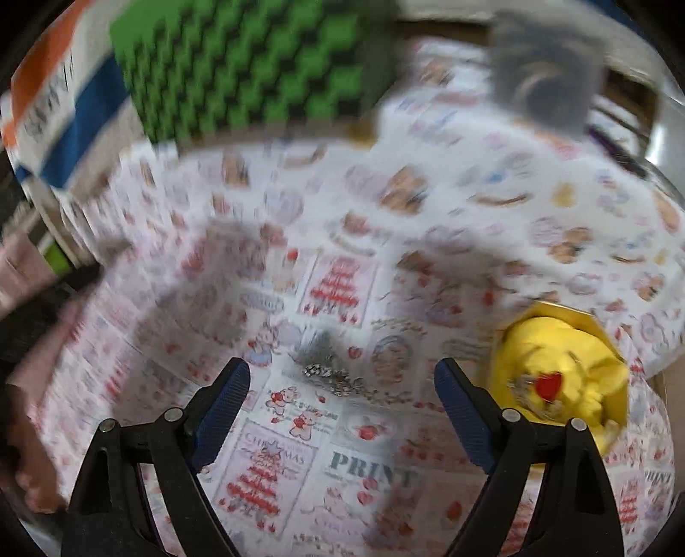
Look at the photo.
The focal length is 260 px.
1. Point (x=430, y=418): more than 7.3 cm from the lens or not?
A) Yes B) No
A)
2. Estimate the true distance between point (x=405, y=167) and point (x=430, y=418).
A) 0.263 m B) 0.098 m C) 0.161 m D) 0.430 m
C)
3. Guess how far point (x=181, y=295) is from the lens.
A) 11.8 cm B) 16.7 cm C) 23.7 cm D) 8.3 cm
C)
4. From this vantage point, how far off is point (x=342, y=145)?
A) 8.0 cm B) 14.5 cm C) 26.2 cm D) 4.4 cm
B)
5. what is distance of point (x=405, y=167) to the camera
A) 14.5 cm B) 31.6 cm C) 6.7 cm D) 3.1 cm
A)
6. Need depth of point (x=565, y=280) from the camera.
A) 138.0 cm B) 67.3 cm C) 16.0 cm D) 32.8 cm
C)
